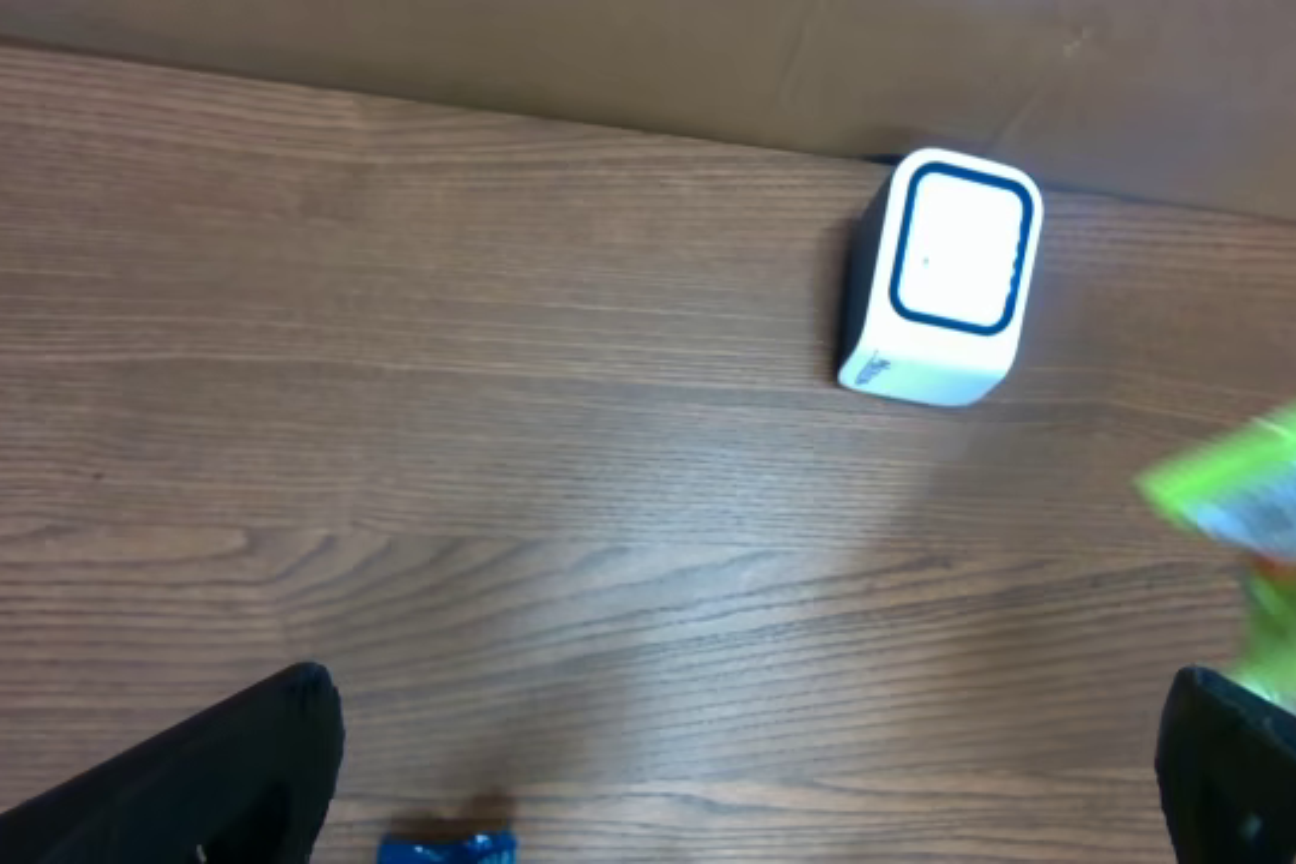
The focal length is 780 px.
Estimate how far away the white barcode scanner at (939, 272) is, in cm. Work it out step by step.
True size ≈ 13.7 cm
Opposite edges: (914, 399), (963, 154)
Size in pixels = √((963 − 914)² + (399 − 154)²) = 250 px
Depth = focal length × true size ÷ size in pixels = 780 × 13.7 ÷ 250 = 42.7 cm
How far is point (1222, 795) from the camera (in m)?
0.081
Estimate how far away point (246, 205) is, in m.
0.421
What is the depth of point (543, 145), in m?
0.466
